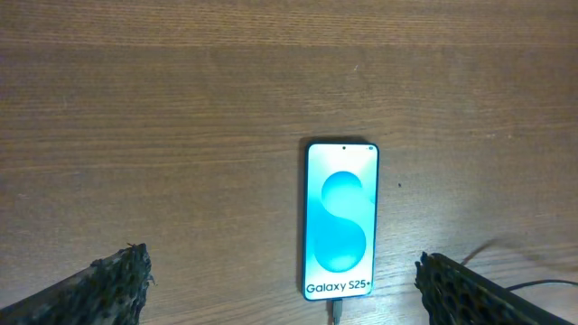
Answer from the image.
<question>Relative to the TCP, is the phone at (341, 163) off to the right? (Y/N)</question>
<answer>Y</answer>
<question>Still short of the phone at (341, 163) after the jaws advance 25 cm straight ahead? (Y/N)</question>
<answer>N</answer>
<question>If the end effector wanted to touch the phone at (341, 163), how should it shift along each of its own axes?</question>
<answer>right: 5.2 cm / down: 5.5 cm / forward: 18.8 cm</answer>
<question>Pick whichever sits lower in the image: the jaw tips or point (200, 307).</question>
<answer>point (200, 307)</answer>
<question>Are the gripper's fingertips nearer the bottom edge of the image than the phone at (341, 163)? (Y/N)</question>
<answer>Y</answer>
